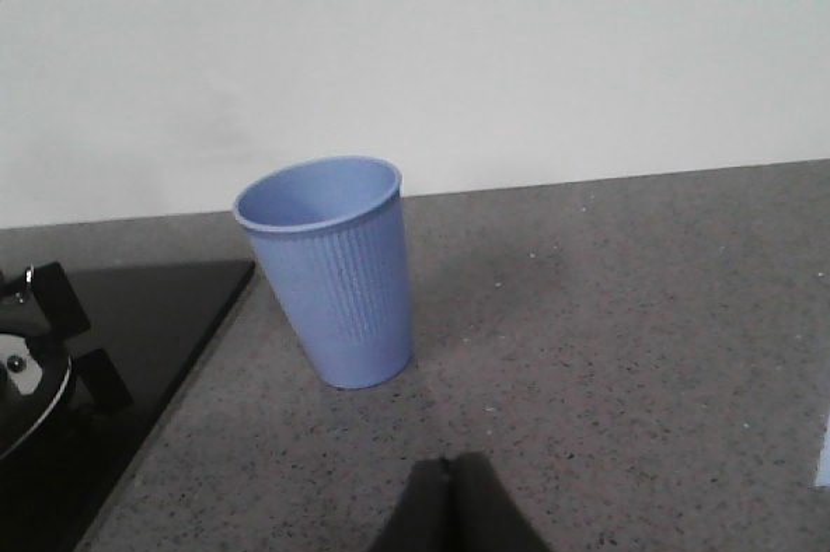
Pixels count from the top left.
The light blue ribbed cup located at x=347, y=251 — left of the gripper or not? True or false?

true

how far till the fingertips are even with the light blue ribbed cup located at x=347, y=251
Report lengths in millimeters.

around 204 mm

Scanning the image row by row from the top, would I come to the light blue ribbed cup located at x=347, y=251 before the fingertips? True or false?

true

